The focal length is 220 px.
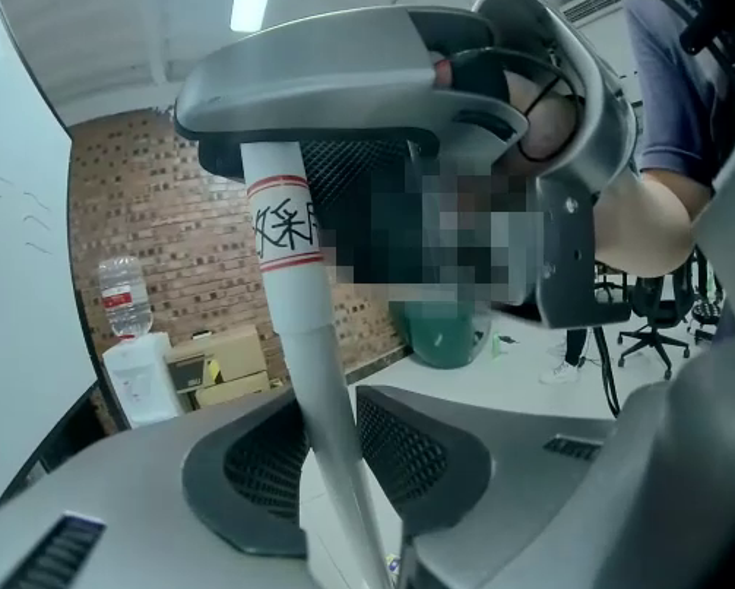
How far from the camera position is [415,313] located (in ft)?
5.551

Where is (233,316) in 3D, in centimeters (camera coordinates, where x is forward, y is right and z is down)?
(129.0, -87.7, 16.5)

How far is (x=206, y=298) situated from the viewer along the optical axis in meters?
1.183

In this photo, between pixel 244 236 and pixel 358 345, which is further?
pixel 358 345

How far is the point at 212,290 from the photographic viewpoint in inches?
47.27

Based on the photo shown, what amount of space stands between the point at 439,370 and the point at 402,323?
1.688 feet

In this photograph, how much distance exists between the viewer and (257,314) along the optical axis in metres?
1.387

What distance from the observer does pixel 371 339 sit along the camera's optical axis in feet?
6.398

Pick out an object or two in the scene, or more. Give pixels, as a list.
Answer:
- white handle (310,342)

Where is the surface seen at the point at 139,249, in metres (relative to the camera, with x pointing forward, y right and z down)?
(0.899, -1.383, -0.240)

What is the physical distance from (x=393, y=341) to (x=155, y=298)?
1932mm

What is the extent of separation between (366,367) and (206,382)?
4.174ft

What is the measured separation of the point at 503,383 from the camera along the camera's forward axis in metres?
1.482

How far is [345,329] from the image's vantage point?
70.62 inches

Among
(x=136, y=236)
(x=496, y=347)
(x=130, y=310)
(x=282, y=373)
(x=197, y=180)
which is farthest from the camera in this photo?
(x=496, y=347)

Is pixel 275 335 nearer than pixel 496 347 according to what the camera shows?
Yes

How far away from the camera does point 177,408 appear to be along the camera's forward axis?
848 mm

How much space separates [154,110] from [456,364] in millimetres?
3069
